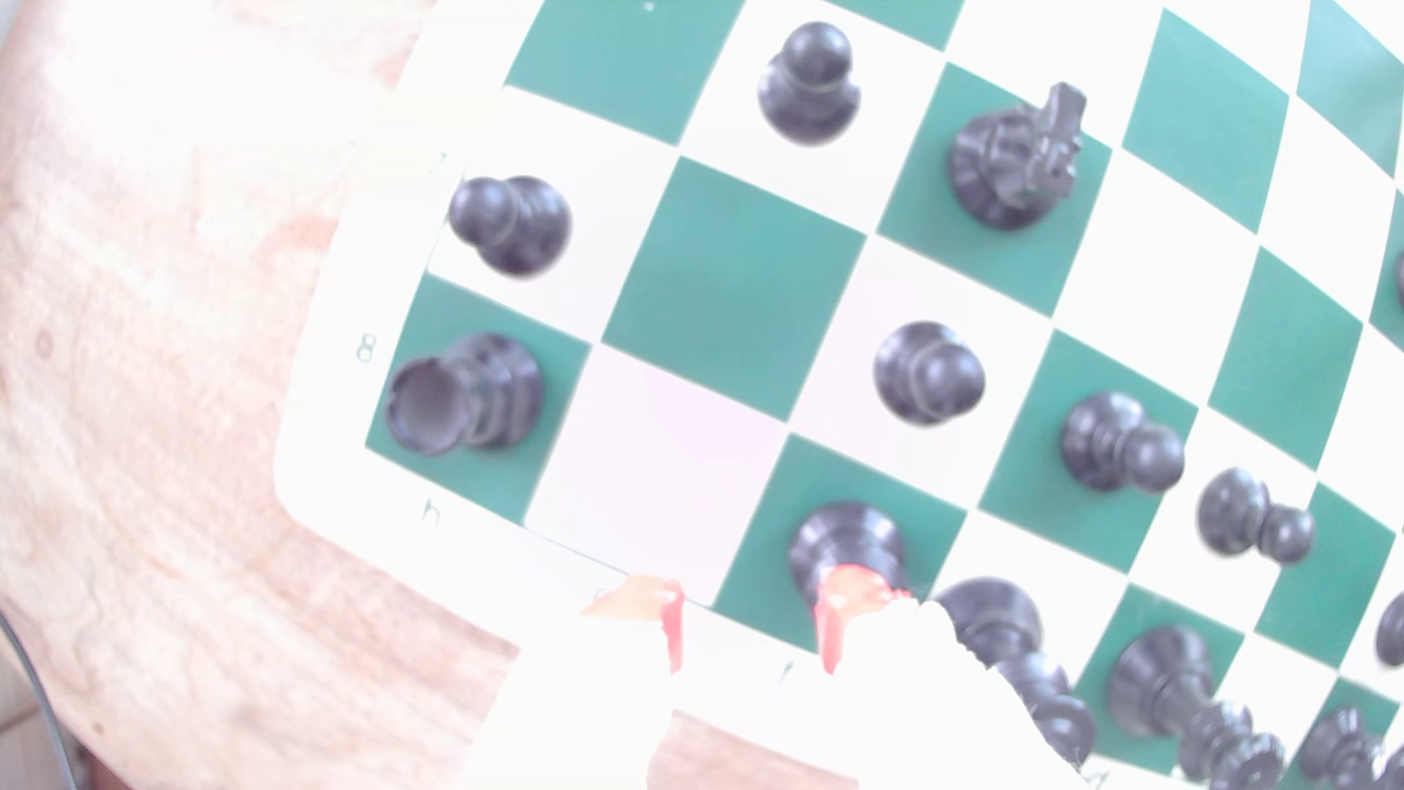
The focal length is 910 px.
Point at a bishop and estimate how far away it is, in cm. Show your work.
Pixel: (847, 536)
Opposite edges: (788, 561), (900, 538)
Size in the image = √((900 − 788)² + (561 − 538)²) = 114 px
Actual size ≈ 2.0 cm
Distance = focal length × actual size ÷ size in the image = 910 × 2.0 ÷ 114 = 16.0 cm
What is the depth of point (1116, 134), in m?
0.152
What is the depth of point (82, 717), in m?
0.179
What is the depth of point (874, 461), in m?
0.161
